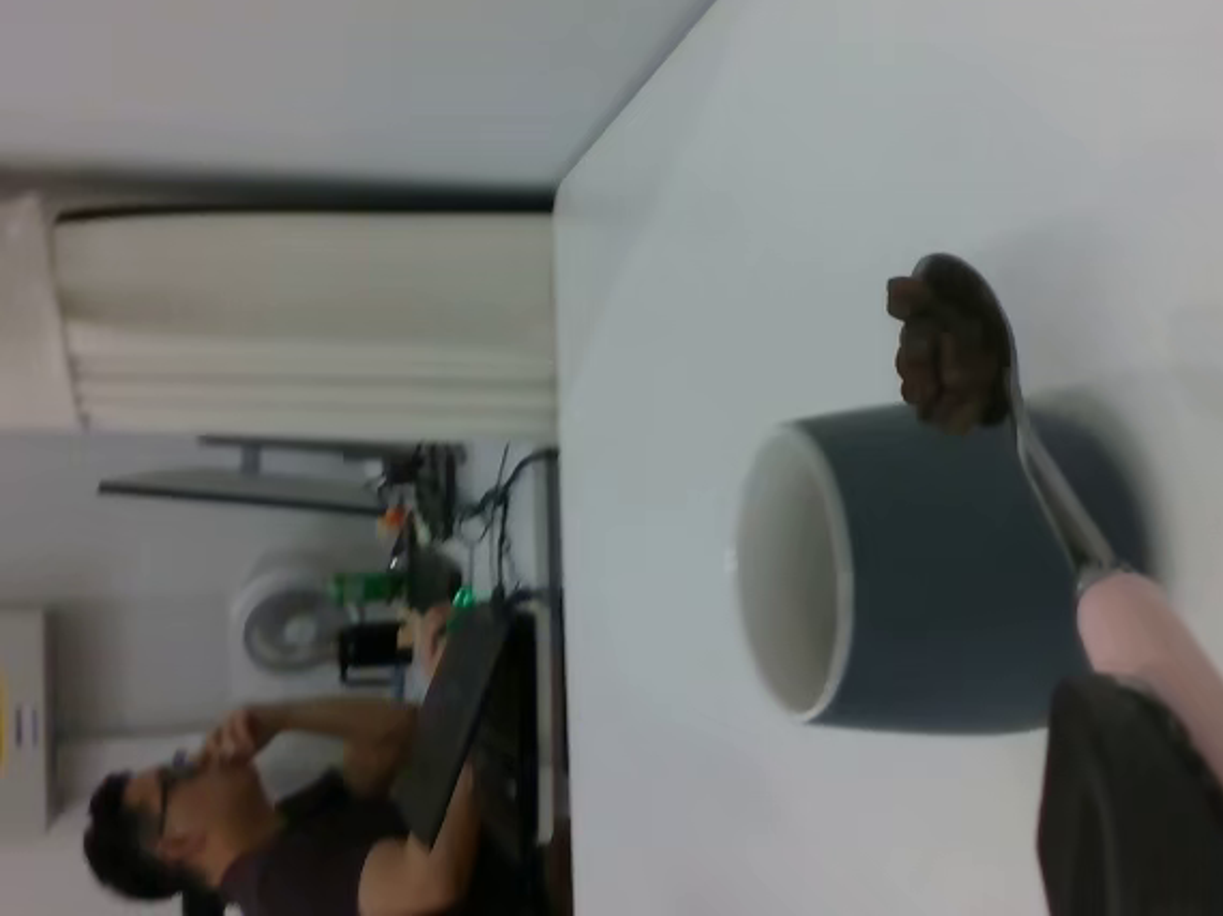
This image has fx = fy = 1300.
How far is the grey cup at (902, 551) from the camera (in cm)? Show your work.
Actual size ≈ 8.1 cm
Edges: (885, 408), (925, 729)
Apparent size = √((925 − 885)² + (729 − 408)²) = 323 px
Depth = focal length × actual size / apparent size = 1300 × 8.1 / 323 = 32.6 cm
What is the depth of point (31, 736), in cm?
251.0
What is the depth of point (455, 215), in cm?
94.5
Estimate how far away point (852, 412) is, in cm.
34.1
